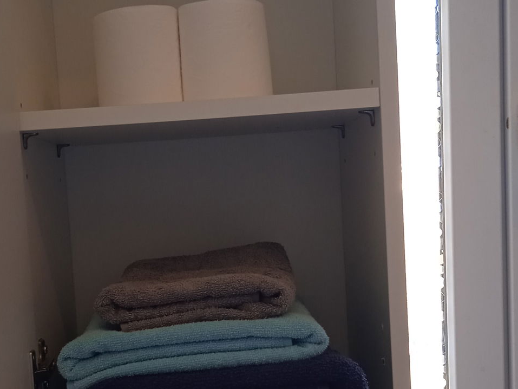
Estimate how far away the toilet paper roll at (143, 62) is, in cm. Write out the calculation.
Edges: (136, 6), (136, 105)
Real size: about 9.8 cm
Apparent size = 105 - 6 = 99 px
Focal length: about 930 px
Distance from the camera = focal length * real size / apparent size = 930 * 9.8 / 99 = 92.1 cm
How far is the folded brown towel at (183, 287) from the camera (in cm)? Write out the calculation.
Edges: (96, 301), (293, 276)
Real size: about 18.7 cm
Apparent size = sqrt((293 - 96)^2 + (301 - 276)^2) = 199 px
Distance from the camera = focal length * real size / apparent size = 930 * 18.7 / 199 = 87.4 cm
